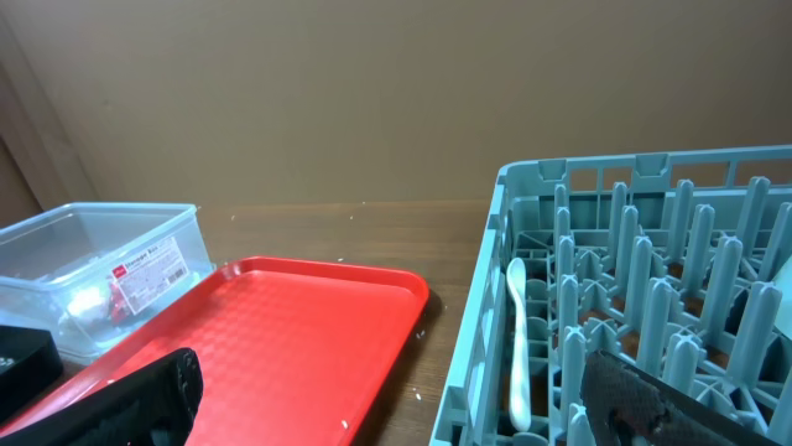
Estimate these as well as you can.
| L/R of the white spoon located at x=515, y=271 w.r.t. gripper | right |
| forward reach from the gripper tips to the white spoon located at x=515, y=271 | 9.0 in |
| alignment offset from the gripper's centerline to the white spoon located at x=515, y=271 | right: 4.1 in, then down: 4.5 in |
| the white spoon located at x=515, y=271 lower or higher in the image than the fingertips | higher |
